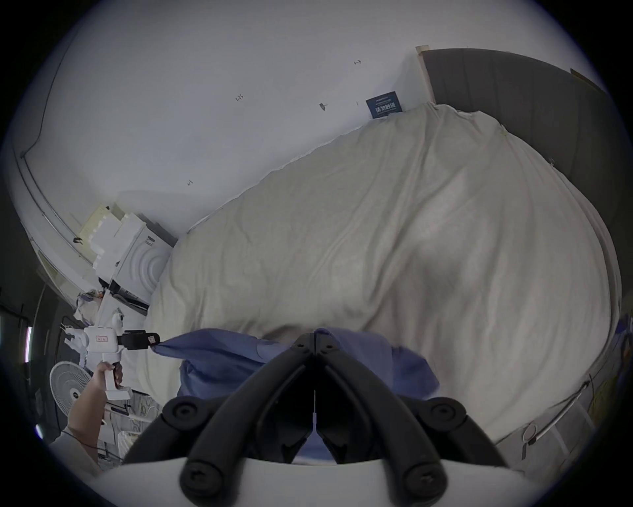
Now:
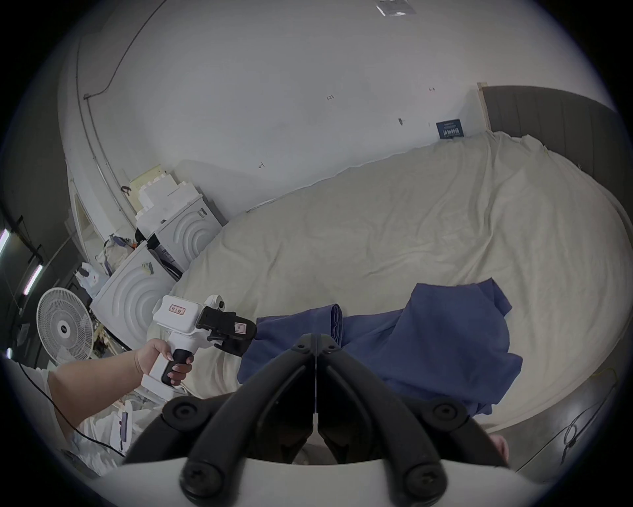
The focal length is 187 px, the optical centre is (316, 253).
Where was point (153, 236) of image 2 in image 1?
[113, 281]
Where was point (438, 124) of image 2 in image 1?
[369, 101]
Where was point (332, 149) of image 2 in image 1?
[254, 152]
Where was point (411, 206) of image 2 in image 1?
[306, 248]
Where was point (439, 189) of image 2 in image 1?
[342, 216]
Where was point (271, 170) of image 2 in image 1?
[200, 185]
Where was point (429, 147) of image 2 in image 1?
[356, 132]
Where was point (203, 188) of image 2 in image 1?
[146, 213]
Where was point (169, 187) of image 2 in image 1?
[114, 227]
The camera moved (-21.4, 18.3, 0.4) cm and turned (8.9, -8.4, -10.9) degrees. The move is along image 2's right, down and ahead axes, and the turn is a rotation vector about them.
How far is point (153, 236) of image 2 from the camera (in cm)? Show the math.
In image 1: (113, 281)
Lens distortion: too large to triangulate
Depth by eye: about 94.6 cm
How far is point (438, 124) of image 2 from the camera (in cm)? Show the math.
In image 1: (369, 101)
Lens distortion: too large to triangulate
Depth by eye: about 79.8 cm
